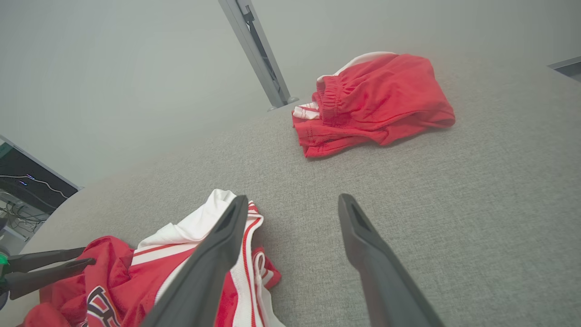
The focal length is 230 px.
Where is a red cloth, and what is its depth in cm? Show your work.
Location: (382, 101)
Edge pixels: (294, 126), (438, 84)
Size in pixels = sqrt((438 - 294)**2 + (126 - 84)**2) = 150 px
True size ~ 15.4 cm
Distance from the camera = focal length * true size / size in pixels = 230 * 15.4 / 150 = 23.6 cm
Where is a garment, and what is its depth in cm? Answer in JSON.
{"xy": [107, 298], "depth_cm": 20.7}
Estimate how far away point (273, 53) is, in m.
0.627
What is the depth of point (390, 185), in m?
0.205
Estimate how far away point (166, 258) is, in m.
0.226
